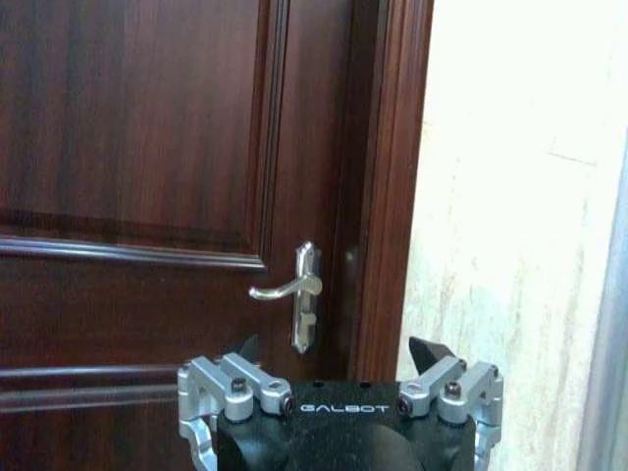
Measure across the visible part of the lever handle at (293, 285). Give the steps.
Actual size ≈ 11.8 cm
Edges: (248, 291), (321, 282)
Apparent size = √((321 − 248)² + (291 − 282)²) = 74 px
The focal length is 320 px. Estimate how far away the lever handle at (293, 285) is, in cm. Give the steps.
Distance from the camera = focal length × actual size ÷ apparent size = 320 × 11.8 ÷ 74 = 51.0 cm
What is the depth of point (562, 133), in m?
0.592
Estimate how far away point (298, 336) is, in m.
0.546
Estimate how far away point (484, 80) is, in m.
0.526
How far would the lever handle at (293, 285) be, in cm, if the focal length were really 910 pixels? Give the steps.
Distance from the camera = focal length × actual size ÷ apparent size = 910 × 11.8 ÷ 74 = 145.1 cm
